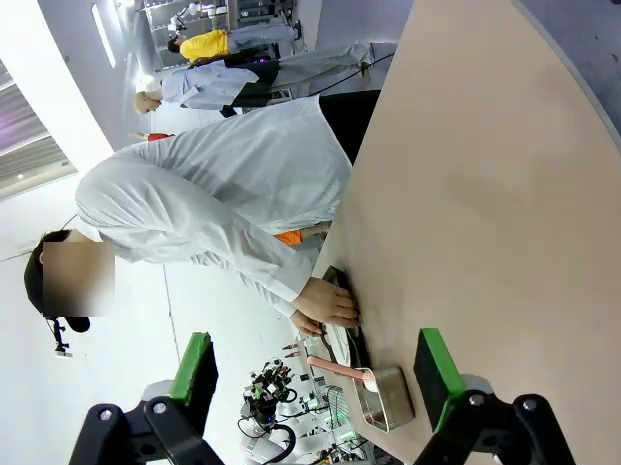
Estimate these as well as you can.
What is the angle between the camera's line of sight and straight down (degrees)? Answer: 79
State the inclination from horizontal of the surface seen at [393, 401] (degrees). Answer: 76
